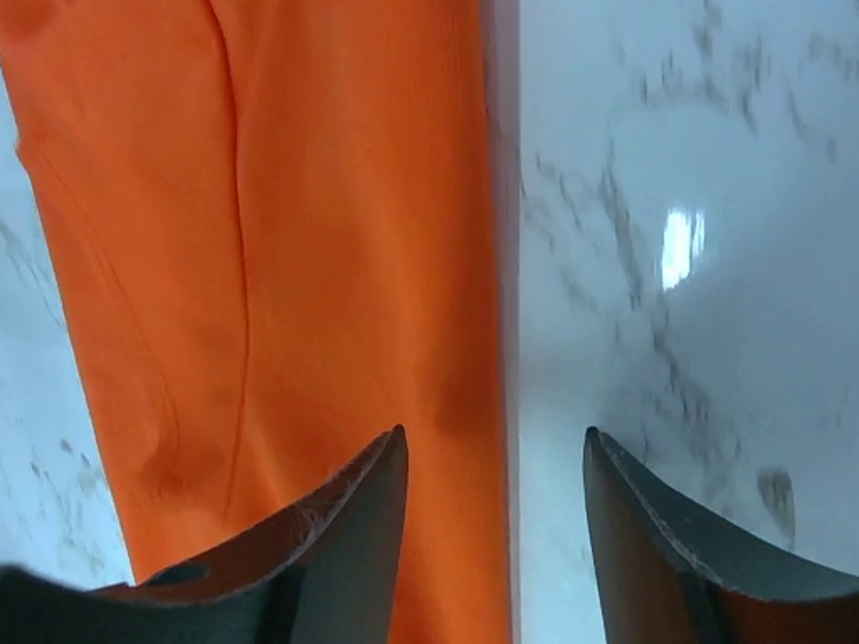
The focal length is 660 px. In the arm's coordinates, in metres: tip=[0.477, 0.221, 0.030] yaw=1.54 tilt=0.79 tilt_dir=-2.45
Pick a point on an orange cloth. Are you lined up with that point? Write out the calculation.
Orange cloth: pixel (305, 205)
Going straight down, the gripper lands at: (531, 426)
Offset right in the picture ≈ -0.064 m
Offset up in the picture ≈ 0.051 m
Picture right, in the arm's axes = (cos(yaw), sin(yaw)) = (cos(1.54), sin(1.54)) = (0.031, 1.000)
Picture up, in the arm's axes = (-sin(yaw), cos(yaw)) = (-1.000, 0.031)
Move = offset right · picture right + offset up · picture up = -0.064 · (0.031, 1.000) + 0.051 · (-1.000, 0.031) = (-0.053, -0.062) m
Target = tip + move = (0.477, 0.221) + (-0.053, -0.062) = (0.424, 0.159) m
Length of the move = √((-0.053)² + (-0.062)²) = 0.082 m
Lined up (within 0.02 m)? 0.082 ≥ 0.02, so no
